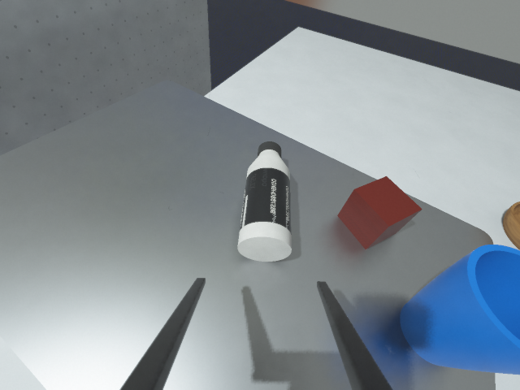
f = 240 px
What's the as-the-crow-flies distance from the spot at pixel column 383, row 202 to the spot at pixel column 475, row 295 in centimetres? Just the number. 11.3
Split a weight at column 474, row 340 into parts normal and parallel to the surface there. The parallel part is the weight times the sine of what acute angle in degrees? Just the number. 86
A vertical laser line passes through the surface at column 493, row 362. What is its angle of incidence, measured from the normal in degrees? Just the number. 85
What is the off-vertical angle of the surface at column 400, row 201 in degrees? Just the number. 90
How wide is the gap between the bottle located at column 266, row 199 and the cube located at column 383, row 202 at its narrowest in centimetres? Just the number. 6.2
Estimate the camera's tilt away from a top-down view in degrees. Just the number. 39
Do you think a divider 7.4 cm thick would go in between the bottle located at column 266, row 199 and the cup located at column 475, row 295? yes
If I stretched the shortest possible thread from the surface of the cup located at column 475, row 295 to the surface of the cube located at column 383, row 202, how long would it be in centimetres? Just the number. 5.2
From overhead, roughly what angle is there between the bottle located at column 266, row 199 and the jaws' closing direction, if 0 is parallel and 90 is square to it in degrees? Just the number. 88
